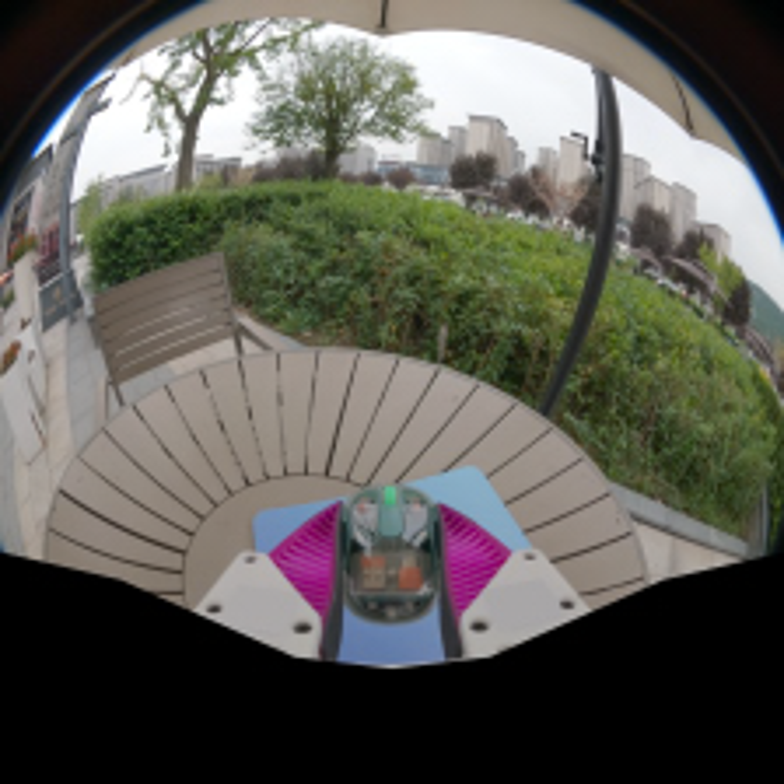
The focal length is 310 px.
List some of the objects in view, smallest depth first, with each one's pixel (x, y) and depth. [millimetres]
1. blue mat: [463, 488], 320 mm
2. brown slatted chair: [141, 323], 656 mm

